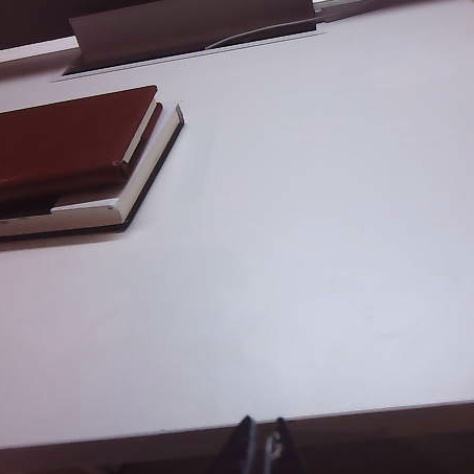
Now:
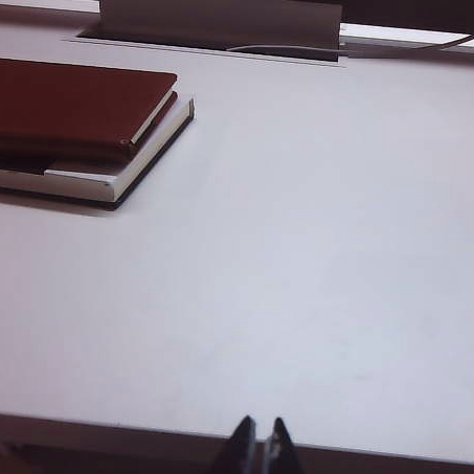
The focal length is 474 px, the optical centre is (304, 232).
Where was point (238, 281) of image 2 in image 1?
[253, 270]
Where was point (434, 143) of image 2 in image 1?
[428, 85]
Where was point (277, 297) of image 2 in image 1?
[294, 276]
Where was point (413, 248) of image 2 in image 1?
[423, 196]
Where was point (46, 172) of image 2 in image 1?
[53, 210]
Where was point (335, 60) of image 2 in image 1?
[313, 28]
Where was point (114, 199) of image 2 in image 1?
[122, 220]
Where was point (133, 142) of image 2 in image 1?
[126, 161]
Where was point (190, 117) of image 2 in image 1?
[181, 123]
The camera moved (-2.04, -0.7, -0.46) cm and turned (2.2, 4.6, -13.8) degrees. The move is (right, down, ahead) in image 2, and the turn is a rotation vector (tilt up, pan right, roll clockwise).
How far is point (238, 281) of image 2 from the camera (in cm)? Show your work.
In image 1: (253, 270)
Lens distortion: small
With the camera's turn undone = (253, 270) rotated by (-2.2, -4.6, 13.8) degrees = (204, 271)
Parallax in x = 204 − 238 = -34 px
Pixels from centre = 204 − 304 = -100 px
Depth = (focal length × move right − pixels from centre × move ahead) ÷ parallax = (474 × (-2.04) − (-100) × (-0.46)) ÷ (-34) = (-966.96 − 46) ÷ (-34) = -1012.96 ÷ (-34) = 29.8 cm
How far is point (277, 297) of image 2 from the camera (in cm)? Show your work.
In image 1: (294, 276)
Lens distortion: small
With the camera's turn undone = (294, 276) rotated by (-2.2, -4.6, 13.8) degrees = (243, 286)
Parallax in x = 243 − 277 = -34 px
Pixels from centre = 243 − 304 = -61 px
Depth = (focal length × move right − pixels from centre × move ahead) ÷ parallax = (474 × (-2.04) − (-61) × (-0.46)) ÷ (-34) = (-966.96 − 28.06) ÷ (-34) = -995.02 ÷ (-34) = 29.3 cm
